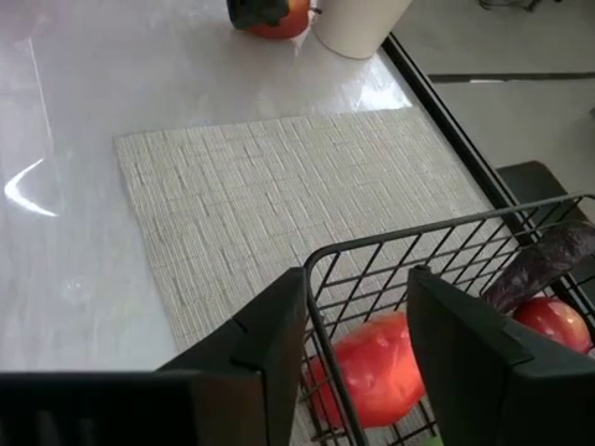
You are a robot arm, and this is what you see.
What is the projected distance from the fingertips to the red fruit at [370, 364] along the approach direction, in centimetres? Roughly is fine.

11 cm

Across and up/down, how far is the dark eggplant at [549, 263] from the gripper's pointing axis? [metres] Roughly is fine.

0.16 m to the right, 0.08 m down

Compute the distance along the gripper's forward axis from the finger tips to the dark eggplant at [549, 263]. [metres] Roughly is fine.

0.18 m

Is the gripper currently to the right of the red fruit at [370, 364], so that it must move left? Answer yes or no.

no

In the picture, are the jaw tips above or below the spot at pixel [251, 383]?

above

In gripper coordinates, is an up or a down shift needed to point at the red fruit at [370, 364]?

down

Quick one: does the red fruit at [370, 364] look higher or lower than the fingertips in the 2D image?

lower

